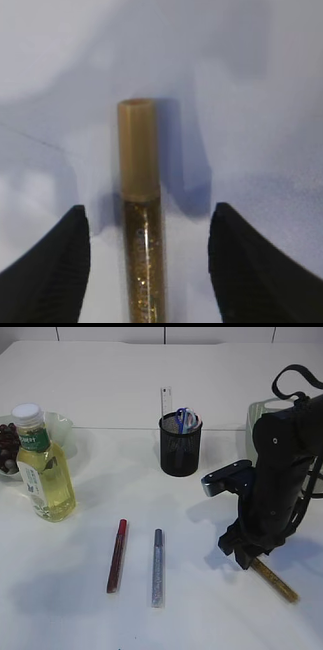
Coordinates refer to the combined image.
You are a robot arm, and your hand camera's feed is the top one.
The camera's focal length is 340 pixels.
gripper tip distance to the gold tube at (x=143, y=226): 0.2 inches.
